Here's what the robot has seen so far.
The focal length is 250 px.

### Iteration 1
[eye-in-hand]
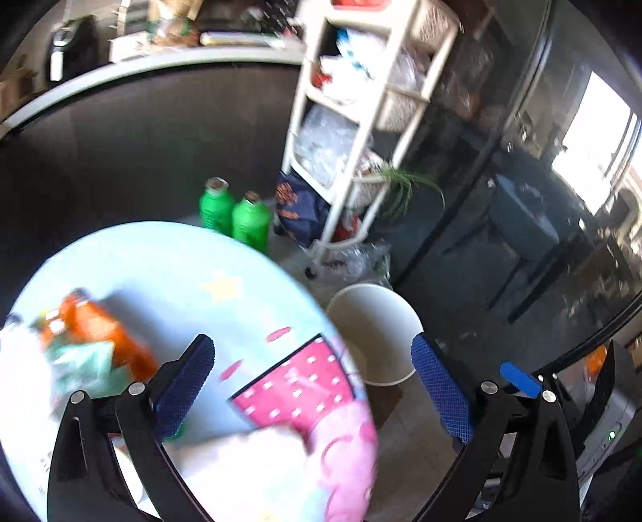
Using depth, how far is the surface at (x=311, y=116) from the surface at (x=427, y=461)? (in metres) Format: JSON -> {"estimate_m": 1.348}
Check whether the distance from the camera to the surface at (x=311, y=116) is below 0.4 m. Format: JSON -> {"estimate": false}
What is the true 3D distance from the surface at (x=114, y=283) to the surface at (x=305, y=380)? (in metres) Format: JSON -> {"estimate_m": 0.276}

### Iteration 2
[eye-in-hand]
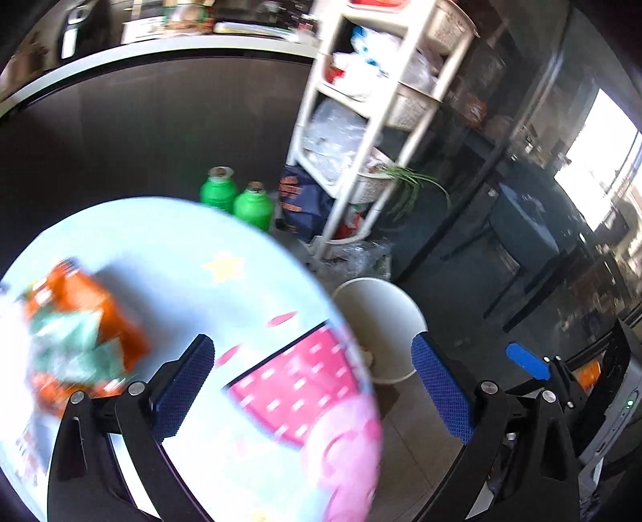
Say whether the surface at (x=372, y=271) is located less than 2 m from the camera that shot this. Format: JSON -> {"estimate": true}
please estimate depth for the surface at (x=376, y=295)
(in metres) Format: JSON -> {"estimate_m": 0.469}
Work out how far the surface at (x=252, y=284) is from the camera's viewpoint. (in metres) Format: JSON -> {"estimate_m": 0.269}

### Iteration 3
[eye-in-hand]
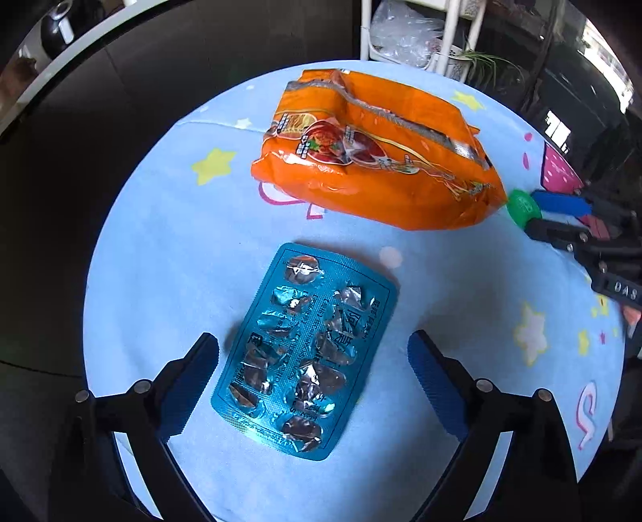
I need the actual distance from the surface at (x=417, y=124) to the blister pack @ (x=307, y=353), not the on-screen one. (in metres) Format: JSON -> {"estimate_m": 0.150}
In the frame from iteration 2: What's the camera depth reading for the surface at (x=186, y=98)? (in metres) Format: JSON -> {"estimate_m": 0.624}
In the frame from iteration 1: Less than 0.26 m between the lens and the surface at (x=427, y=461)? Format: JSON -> {"estimate": false}
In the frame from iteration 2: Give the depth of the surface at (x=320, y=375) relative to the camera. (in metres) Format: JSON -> {"estimate_m": 0.226}
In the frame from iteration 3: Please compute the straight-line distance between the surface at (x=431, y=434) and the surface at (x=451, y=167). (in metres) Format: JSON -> {"estimate_m": 0.149}
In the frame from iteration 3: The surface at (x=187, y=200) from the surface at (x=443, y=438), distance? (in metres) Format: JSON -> {"estimate_m": 0.222}
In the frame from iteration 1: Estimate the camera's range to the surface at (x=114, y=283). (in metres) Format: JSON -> {"estimate_m": 0.249}
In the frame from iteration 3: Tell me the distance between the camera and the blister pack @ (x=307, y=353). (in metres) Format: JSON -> {"estimate_m": 0.107}
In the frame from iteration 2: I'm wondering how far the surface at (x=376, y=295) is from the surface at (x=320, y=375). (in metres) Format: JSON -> {"estimate_m": 0.274}
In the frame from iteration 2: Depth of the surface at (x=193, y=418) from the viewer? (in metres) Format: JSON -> {"estimate_m": 0.169}
